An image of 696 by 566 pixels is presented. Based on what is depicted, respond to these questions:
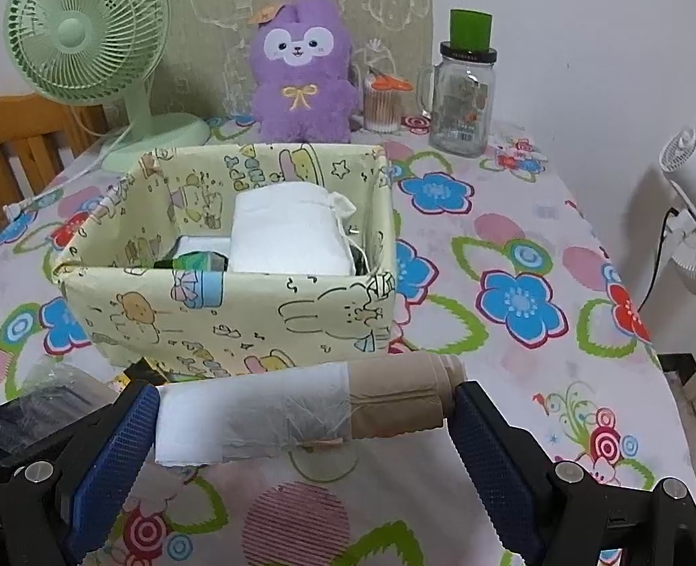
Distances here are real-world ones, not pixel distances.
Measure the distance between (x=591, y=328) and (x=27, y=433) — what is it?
0.37 m

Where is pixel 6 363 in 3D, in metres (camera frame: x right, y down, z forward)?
(-0.284, 0.071, 0.255)

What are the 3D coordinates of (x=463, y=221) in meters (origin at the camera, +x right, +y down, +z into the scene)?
(0.116, -0.061, 0.398)

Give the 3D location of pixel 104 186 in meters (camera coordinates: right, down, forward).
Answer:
(-0.312, -0.125, 0.457)

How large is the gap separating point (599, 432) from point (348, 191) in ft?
0.85

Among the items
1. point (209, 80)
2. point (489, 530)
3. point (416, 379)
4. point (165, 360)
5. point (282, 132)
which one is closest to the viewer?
point (416, 379)

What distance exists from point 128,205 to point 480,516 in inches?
12.32

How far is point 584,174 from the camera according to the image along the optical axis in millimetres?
652

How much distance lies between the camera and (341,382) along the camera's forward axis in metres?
0.12

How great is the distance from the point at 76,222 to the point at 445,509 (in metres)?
0.47

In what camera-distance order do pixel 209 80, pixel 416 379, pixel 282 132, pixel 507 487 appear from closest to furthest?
1. pixel 507 487
2. pixel 416 379
3. pixel 282 132
4. pixel 209 80

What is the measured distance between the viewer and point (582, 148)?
24.40 inches

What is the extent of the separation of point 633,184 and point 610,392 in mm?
606

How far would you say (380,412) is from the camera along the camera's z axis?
11.0 cm

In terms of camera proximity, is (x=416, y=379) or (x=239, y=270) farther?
(x=239, y=270)

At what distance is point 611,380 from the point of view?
0.26 meters

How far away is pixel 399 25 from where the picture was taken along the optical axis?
515mm

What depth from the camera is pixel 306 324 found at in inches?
8.28

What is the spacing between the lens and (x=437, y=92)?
1.550 ft

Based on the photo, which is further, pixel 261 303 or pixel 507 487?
pixel 261 303

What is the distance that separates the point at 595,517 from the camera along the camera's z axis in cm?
5.8

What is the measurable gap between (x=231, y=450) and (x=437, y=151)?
19.25 inches

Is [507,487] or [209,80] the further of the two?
[209,80]
